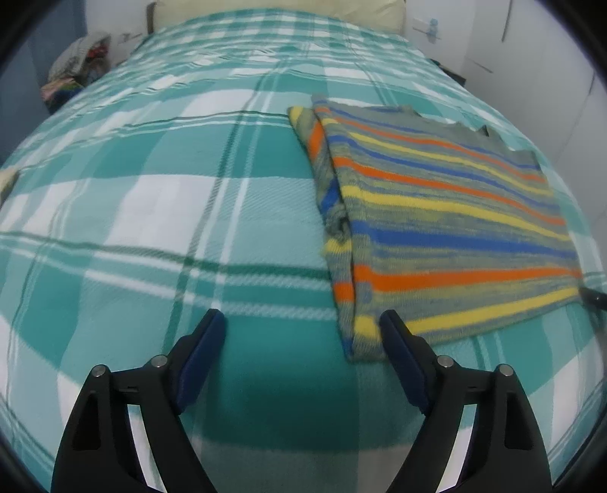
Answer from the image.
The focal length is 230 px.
Determine the distance from the spot at <250, 62> to the spot at <173, 162>.
Options: 30.9 inches | 59.2 inches | 16.2 inches | 8.5 inches

16.2 inches

For this image, determine the depth of the teal-and-white checked blanket @ <159, 212>.
Options: 2.8 inches | 1.4 inches | 0.7 inches | 5.5 inches

5.5 inches

When you look at this photo, can you tell me which of the two, the spot at <209, 426> or the spot at <173, 162>, is positioned farther away from the camera that took it?
Options: the spot at <209, 426> | the spot at <173, 162>

the spot at <173, 162>

Say the depth of the spot at <272, 362>.
Options: 2.6 inches | 3.9 inches

3.9 inches

Taking depth into account, what's the distance between the teal-and-white checked blanket @ <159, 212> and the spot at <209, 426>?
Options: 5.3 inches | 7.8 inches | 3.7 inches

5.3 inches

farther from camera: the spot at <359, 244> or the spot at <250, 62>?
Options: the spot at <359, 244> | the spot at <250, 62>

the spot at <250, 62>

